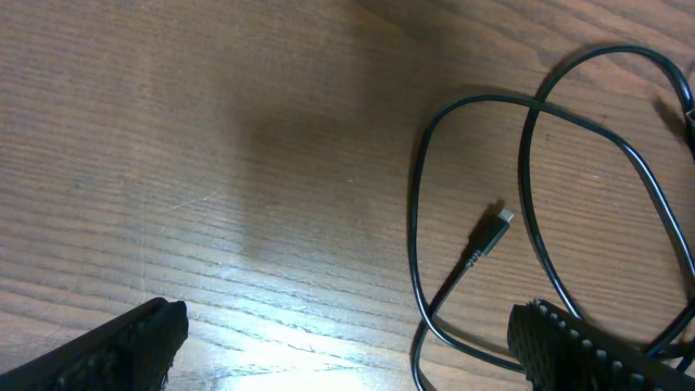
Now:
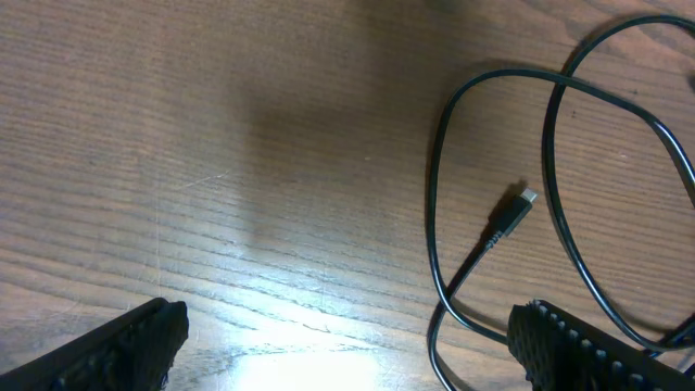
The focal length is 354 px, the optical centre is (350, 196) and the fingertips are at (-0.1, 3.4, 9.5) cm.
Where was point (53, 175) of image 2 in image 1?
[38, 199]
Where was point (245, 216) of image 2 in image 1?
[231, 238]
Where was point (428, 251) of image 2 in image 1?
[410, 270]
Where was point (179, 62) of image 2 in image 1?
[167, 88]
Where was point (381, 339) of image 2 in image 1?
[365, 358]
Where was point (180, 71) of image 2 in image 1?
[168, 96]
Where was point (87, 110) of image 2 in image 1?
[74, 134]
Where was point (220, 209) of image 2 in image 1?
[206, 231]
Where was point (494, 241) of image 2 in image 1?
[474, 260]
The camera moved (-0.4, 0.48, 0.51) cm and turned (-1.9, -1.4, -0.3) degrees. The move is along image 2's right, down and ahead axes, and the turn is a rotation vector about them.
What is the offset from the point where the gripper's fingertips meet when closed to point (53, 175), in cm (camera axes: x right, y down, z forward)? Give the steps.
Match in image 1: (38, 199)
Lens distortion: small
Corrected for the turn = (38, 199) rotated by (1.9, 1.4, 0.3) degrees = (53, 186)
Shift in y = 186 − 175 = 11 px
Pixels from centre = 186 − 196 = -10 px
Depth = (focal length × move down − pixels from centre × move ahead) / shift = (354 × 0.48 − (-10) × 0.51) / 11 = (169.92 − (-5.1)) / 11 = 175.02 / 11 = 15.9 cm
Right of the camera ≈ -13.5 cm
Down from the camera ≈ -0.9 cm
From the fingertips = (right, down, depth) − fingertips = (-13.5, -0.9, 15.9) − (-0.1, 3.4, 9.5) = (-13.4, -4.3, 6.4) cm
Between the fingers? no
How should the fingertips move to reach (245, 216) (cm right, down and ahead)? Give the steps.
Match in image 1: (231, 238)
Lens distortion: small
Corrected for the turn = (231, 238) rotated by (1.9, 1.4, 0.3) degrees = (241, 225)
Shift in y = 225 − 216 = 9 px, too small to triangulate
Depth ≈ 17.6 cm
Right of the camera = (x − centre x) × depth / focal length = (245 − 350) × 17.6 / 354 = -5.2 cm
Down from the camera = (y − centre y) × depth / focal length = (216 − 196) × 17.6 / 354 = 1.0 cm
From the fingertips = (right, down, depth) − fingertips = (-5.2, 1.0, 17.6) − (-0.1, 3.4, 9.5) = (-5.1, -2.4, 8.1) cm
Between the fingers? no
